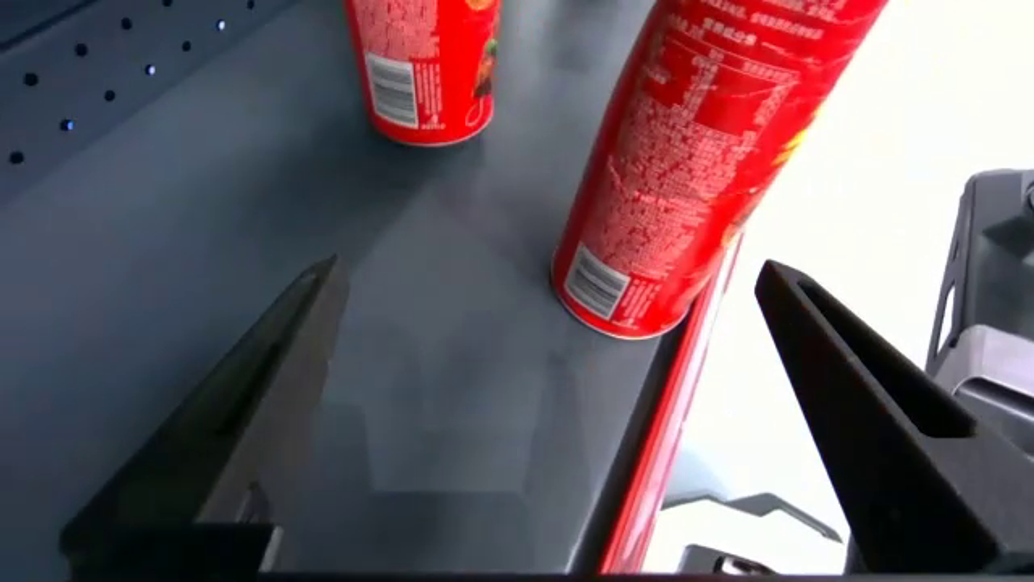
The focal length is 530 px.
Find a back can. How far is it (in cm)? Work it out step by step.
Position in the image: (420, 73)
Endpoints: (361, 73), (493, 73)
Apparent size = 493 − 361 = 132 px
True size ≈ 5.9 cm
Depth = focal length × true size ÷ apparent size = 530 × 5.9 ÷ 132 = 23.7 cm
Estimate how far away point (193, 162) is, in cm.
25.9
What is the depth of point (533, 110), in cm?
30.7
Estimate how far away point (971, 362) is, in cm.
36.6
